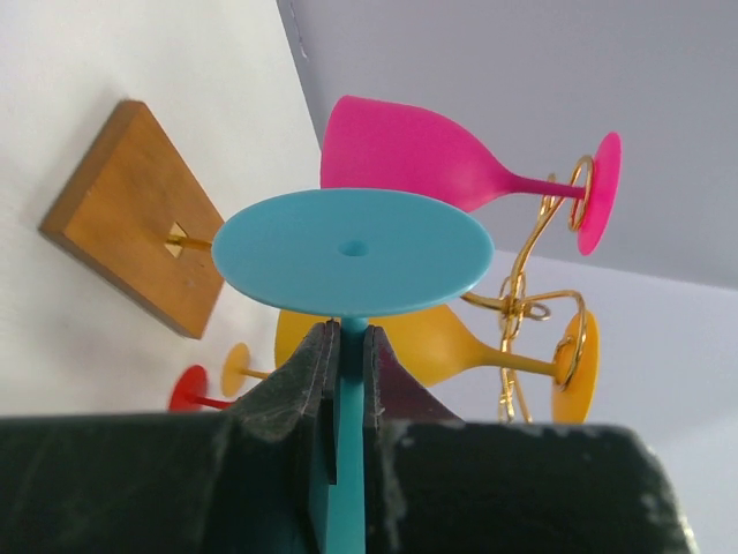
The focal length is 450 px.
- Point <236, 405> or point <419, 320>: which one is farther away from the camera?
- Point <419, 320>.
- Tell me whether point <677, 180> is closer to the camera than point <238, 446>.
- Nope.
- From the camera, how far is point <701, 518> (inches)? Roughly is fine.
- About 32in.
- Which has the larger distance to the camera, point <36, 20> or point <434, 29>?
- Point <434, 29>.
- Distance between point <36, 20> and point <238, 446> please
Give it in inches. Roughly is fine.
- About 14in.
